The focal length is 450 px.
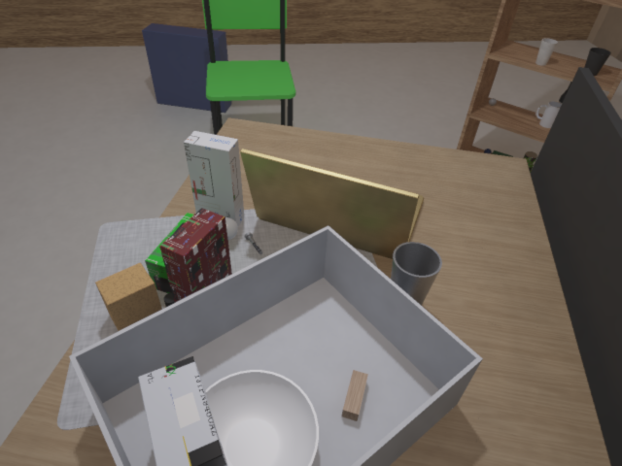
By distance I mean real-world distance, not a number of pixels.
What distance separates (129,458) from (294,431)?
20.9 cm

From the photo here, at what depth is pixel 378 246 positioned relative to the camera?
816mm

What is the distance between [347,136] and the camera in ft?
3.79

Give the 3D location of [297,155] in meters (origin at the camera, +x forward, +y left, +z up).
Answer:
(1.079, 0.032, 0.187)

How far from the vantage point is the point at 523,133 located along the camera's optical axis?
225.4cm

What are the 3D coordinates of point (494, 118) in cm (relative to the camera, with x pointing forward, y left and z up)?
(234.2, -96.2, 60.0)

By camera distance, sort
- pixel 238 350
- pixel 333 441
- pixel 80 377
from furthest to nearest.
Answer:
1. pixel 238 350
2. pixel 333 441
3. pixel 80 377

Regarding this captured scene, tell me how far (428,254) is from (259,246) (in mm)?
318

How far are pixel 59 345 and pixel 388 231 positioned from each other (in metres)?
1.43

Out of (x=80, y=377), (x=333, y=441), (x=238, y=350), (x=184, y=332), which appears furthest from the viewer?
(x=238, y=350)

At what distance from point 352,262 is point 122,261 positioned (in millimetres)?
418

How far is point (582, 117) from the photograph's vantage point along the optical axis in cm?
89.7

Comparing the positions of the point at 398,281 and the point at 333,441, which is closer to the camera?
the point at 333,441

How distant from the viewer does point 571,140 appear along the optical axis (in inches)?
36.60

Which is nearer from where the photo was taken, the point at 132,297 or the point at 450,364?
the point at 450,364

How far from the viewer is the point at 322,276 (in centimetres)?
78.7

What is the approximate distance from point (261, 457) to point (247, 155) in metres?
0.45

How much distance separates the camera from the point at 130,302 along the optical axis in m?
0.66

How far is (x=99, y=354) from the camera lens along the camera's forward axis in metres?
0.55

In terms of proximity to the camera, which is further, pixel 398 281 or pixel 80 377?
pixel 398 281

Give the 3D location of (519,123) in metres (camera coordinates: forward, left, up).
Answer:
(2.314, -1.082, 0.567)

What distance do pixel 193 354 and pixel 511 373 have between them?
1.571ft

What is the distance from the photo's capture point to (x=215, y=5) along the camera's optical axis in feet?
7.33
